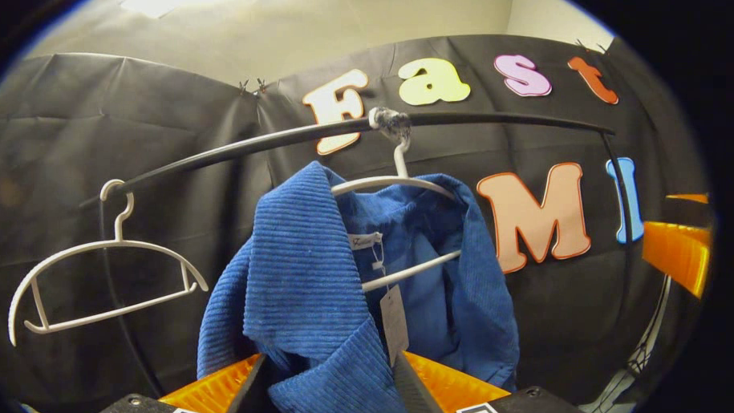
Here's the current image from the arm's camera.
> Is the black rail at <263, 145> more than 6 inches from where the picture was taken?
yes
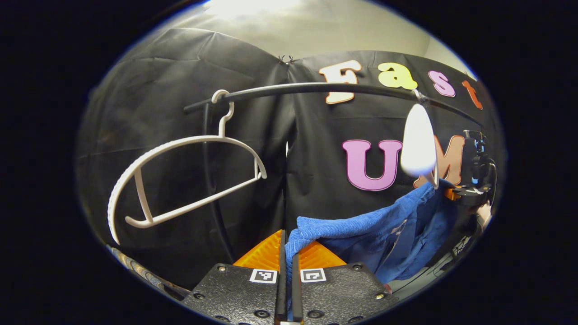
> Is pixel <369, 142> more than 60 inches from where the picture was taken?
no
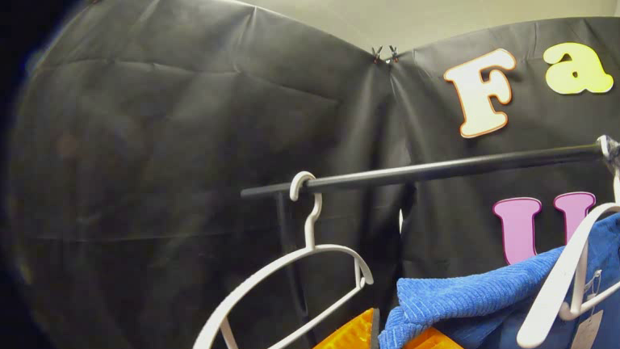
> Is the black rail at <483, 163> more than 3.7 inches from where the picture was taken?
yes
